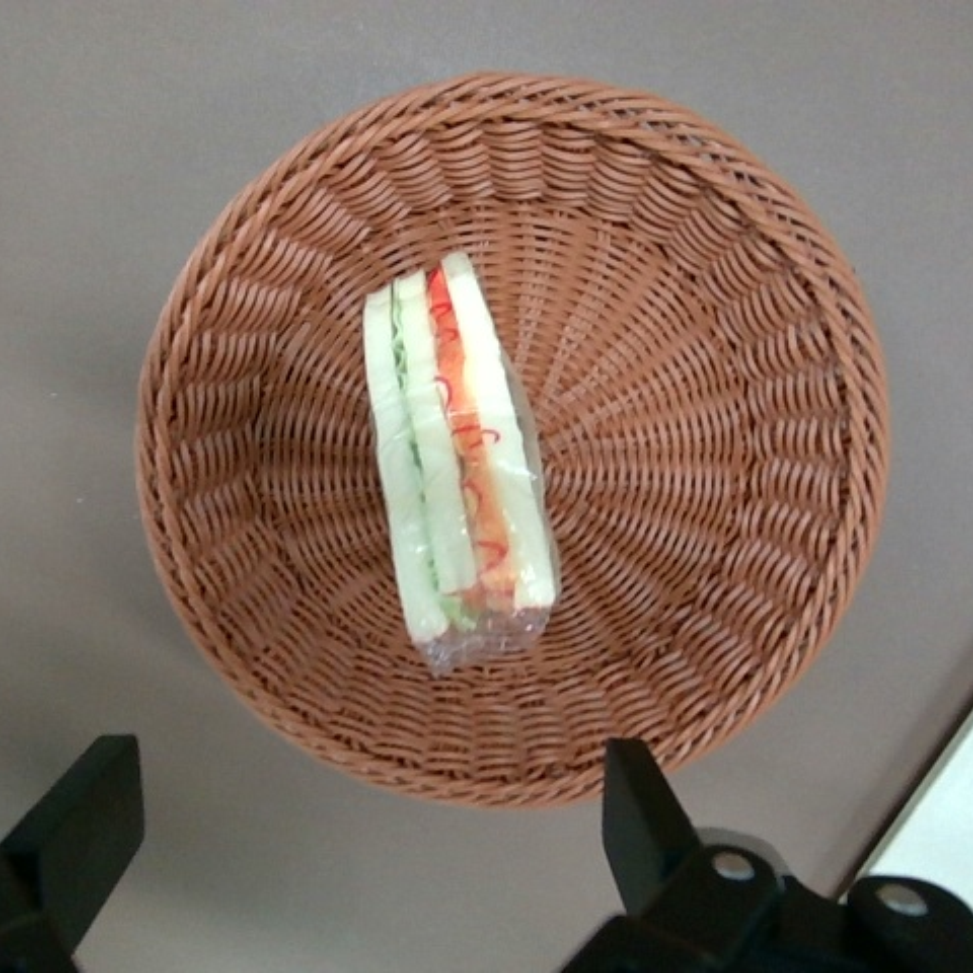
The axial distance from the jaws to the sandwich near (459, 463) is 10.6 centimeters.
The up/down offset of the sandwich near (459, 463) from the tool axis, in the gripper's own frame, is 4.7 centimeters up.
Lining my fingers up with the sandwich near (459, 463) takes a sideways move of 2.0 centimeters to the right.
